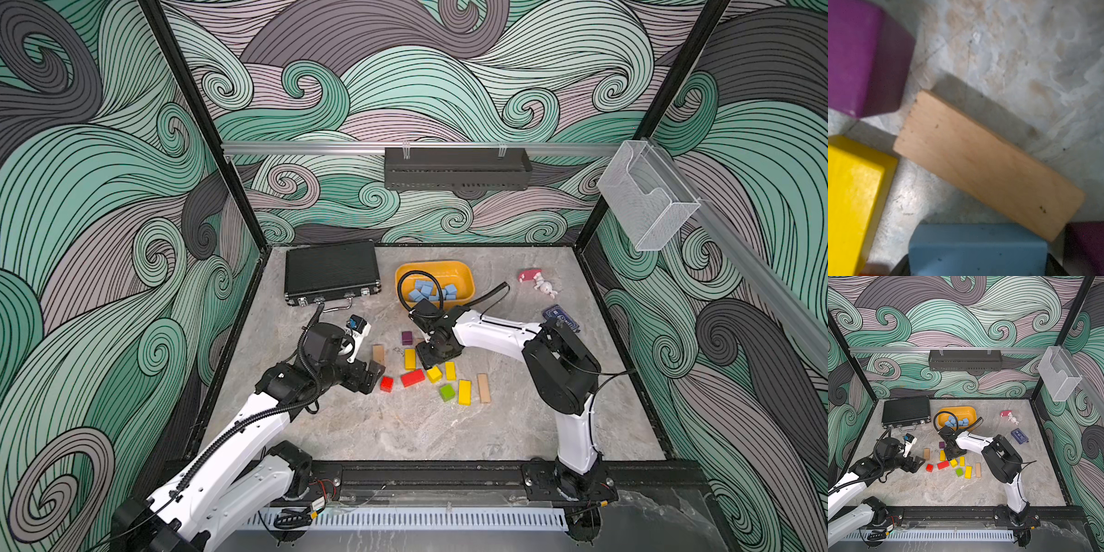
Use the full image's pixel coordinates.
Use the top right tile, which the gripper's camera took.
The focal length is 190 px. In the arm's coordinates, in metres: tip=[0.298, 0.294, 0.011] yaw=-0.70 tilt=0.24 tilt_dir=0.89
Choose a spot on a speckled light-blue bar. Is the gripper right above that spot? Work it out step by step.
Speckled light-blue bar: at (977, 249)
Spot straight below the gripper: (974, 264)
Error right in the image ≈ 0.001 m
Error up in the image ≈ 0.015 m
Image right, in the arm's axes = (cos(yaw), sin(yaw)) = (cos(-0.70), sin(-0.70)) = (0.765, -0.644)
Image up, in the arm's axes = (-sin(yaw), cos(yaw)) = (0.644, 0.765)
Move = error right × image right + error up × image up = 0.001 × (0.765, -0.644) + 0.015 × (0.644, 0.765) = (0.010, 0.011) m
Goal = tip + move = (0.298, 0.294) + (0.010, 0.011) = (0.308, 0.305) m
Length of the move = √(0.010² + 0.011²) = 0.015 m
Lined up (within 0.02 m)? 0.015 < 0.02, so yes
